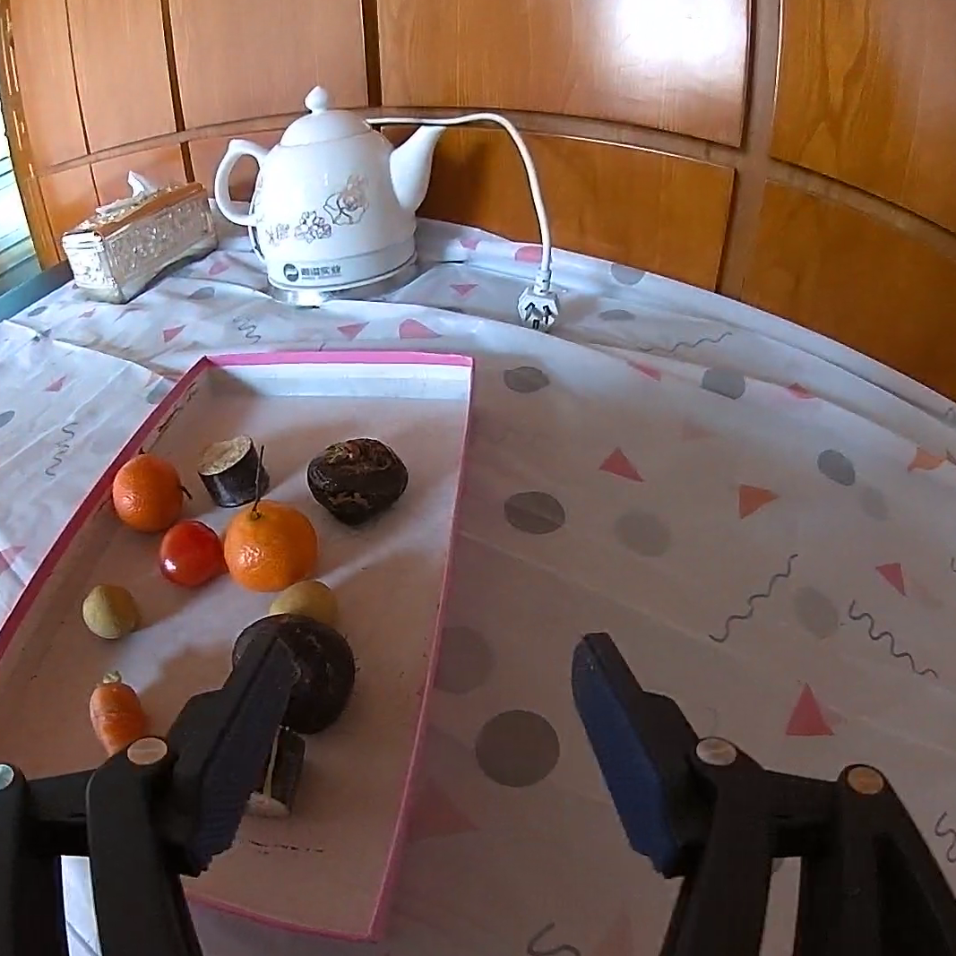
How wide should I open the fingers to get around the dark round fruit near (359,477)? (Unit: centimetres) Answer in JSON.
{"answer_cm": 4.3}
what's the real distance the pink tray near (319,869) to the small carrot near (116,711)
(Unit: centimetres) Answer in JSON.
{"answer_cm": 9.4}
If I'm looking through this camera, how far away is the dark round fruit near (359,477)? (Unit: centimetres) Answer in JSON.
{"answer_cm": 25.5}
